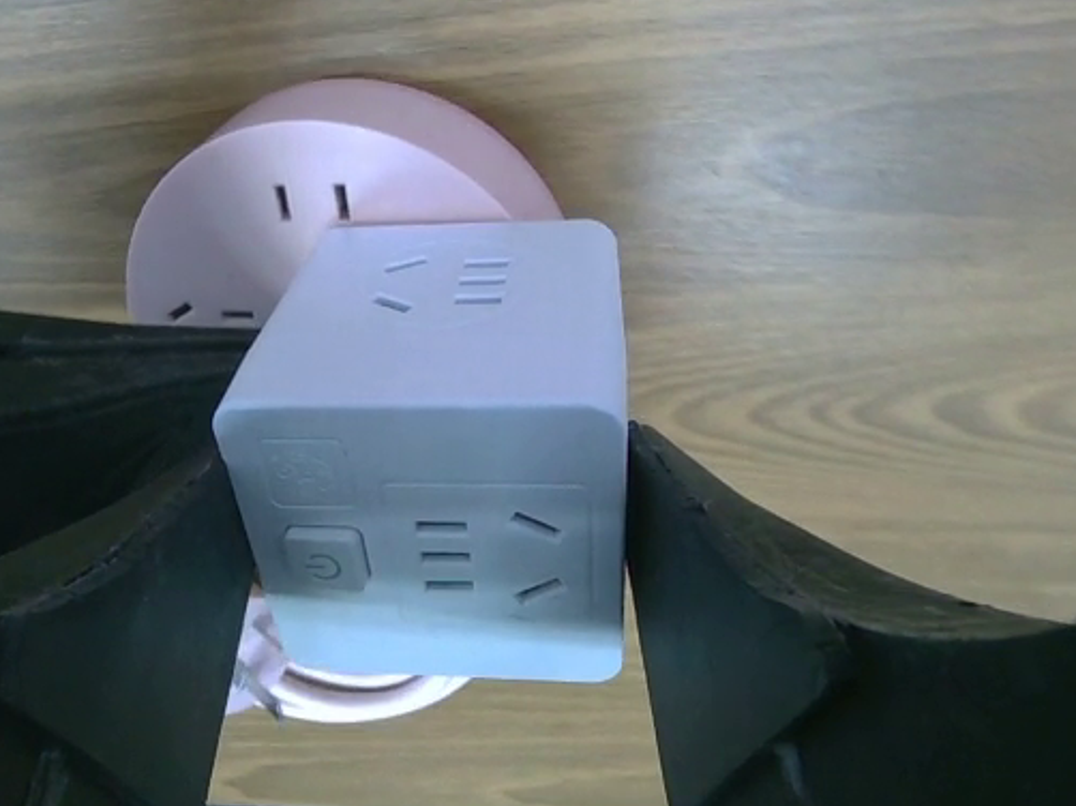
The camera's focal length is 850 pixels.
Side to side, the width of the white cube-shaped socket block located at (421, 434) is about 2.2 in.
The overall length of the white cube-shaped socket block located at (421, 434) works out to 3.2 in.
